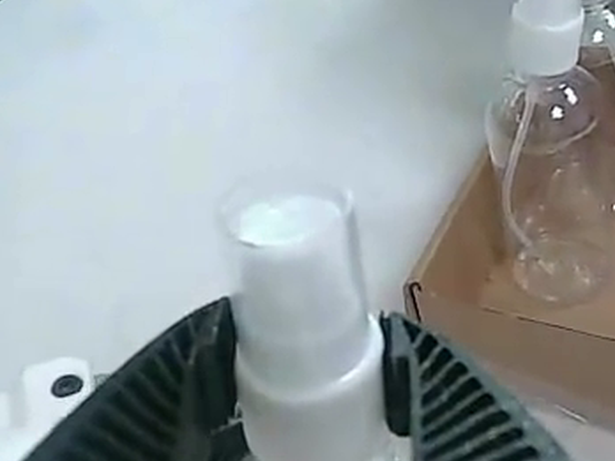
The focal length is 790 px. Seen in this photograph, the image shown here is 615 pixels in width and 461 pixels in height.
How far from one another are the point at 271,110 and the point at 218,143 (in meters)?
0.04

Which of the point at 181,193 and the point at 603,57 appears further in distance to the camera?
the point at 181,193

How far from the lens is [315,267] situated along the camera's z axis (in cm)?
10.0

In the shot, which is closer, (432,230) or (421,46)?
(432,230)

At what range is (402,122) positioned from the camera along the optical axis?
433mm

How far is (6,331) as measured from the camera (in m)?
0.40

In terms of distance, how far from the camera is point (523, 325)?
0.25m

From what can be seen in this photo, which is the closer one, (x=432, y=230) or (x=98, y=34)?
(x=432, y=230)

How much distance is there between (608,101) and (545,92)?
0.093 feet

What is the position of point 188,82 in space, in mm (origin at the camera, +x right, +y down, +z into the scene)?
(-78, -98, 527)

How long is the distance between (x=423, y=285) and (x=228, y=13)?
14.43 inches

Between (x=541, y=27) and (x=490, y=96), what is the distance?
19.0 centimetres

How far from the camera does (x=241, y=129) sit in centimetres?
46.9

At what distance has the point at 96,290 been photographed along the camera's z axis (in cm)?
40.1

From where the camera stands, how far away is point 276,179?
0.42m

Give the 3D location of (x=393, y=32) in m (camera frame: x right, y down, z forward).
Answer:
(0.054, -0.125, 0.500)

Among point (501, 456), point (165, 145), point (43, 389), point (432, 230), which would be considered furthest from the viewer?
point (165, 145)

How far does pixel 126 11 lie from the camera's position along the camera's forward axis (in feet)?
2.07

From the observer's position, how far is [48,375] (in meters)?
0.16

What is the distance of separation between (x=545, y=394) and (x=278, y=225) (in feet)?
0.68

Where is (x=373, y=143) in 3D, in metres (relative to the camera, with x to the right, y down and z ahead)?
(0.036, -0.047, 0.427)

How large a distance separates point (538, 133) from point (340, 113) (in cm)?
19.7

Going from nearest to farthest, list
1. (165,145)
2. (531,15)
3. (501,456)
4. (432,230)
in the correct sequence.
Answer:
(501,456) < (531,15) < (432,230) < (165,145)
